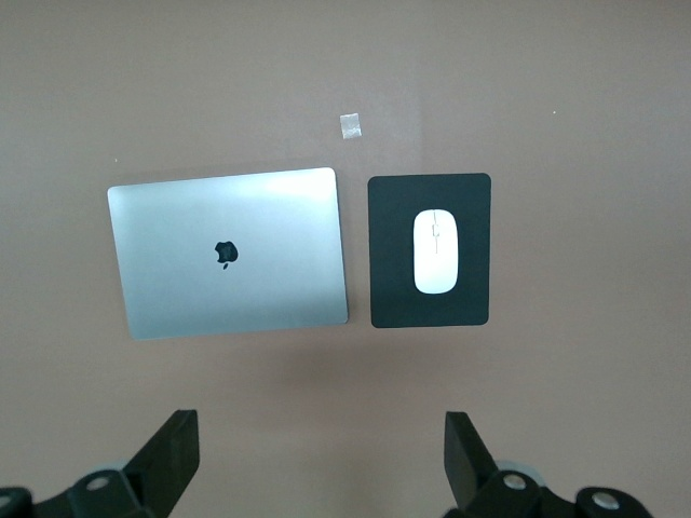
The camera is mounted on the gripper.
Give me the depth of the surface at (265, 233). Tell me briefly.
Maybe 55 cm.
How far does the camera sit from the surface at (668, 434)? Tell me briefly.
Maybe 60 cm.
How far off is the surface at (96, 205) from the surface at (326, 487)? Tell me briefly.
Just about 52 cm.
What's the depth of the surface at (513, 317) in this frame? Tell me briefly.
The camera is 58 cm from the surface at (513, 317).
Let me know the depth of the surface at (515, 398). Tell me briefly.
About 60 cm from the camera.
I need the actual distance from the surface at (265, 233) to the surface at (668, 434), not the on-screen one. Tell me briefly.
Somewhere around 64 cm.
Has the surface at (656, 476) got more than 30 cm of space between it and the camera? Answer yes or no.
Yes.
